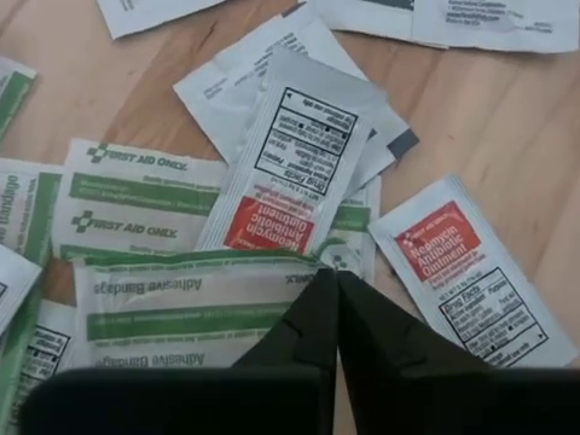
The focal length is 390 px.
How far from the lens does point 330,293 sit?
0.089 meters

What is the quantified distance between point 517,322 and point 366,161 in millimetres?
63

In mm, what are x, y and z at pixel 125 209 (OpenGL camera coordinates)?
(-46, 2, -111)

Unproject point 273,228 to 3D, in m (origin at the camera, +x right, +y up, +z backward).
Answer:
(-0.004, -0.003, -0.110)

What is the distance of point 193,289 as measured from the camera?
10.8 centimetres

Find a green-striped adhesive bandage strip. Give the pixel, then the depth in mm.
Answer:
(192,314), 107 mm

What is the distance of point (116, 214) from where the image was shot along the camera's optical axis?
111mm

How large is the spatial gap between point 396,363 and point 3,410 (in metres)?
0.106

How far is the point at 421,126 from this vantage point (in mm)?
117

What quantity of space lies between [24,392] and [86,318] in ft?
0.080

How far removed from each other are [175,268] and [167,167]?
2.9 cm

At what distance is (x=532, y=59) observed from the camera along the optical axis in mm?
120

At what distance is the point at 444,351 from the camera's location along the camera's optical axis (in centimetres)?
6.3

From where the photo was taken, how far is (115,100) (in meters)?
0.116

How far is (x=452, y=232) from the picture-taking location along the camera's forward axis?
112 mm
